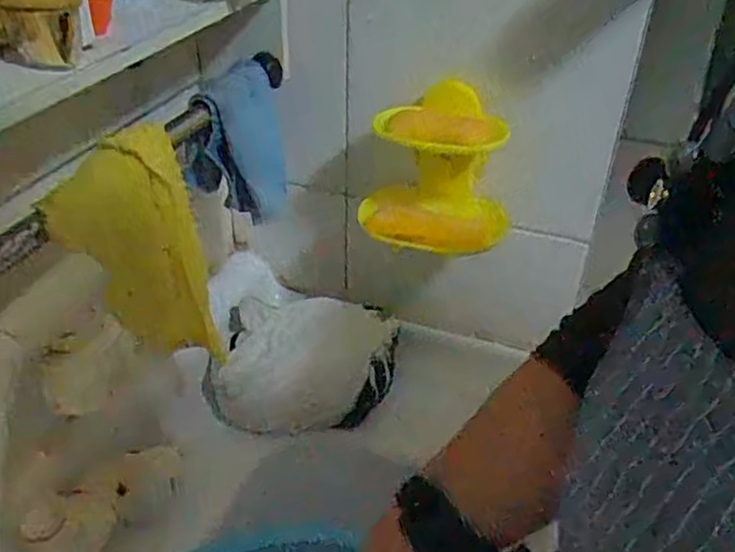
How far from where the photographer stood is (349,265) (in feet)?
2.530

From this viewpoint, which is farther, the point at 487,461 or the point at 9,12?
the point at 487,461

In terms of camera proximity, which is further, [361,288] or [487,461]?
[361,288]

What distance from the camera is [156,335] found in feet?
1.701

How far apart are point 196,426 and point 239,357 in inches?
2.91

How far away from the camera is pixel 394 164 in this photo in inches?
28.13

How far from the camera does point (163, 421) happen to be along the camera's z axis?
61.1 cm

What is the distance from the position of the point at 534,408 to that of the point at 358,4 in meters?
0.389

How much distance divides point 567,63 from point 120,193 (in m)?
0.401

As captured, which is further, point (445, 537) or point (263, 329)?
point (263, 329)

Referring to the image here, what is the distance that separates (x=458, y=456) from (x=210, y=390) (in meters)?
0.272

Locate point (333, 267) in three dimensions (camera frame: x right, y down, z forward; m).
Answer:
(-0.038, -0.010, 0.770)

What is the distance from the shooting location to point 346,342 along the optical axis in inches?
26.84

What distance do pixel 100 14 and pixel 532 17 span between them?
1.172 ft

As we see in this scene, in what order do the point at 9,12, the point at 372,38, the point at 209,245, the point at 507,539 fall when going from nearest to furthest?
the point at 9,12 → the point at 507,539 → the point at 372,38 → the point at 209,245

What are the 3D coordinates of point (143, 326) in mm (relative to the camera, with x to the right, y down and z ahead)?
(-166, 38, 507)

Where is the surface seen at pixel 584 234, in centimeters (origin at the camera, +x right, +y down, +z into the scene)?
(20.7, -4.0, 65.0)

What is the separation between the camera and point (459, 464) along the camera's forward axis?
45.4 cm

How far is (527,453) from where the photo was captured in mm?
450

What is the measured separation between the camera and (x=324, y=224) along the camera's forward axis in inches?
28.76

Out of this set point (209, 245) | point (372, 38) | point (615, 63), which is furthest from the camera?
point (209, 245)

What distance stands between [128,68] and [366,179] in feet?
1.116

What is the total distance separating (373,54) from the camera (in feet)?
2.162
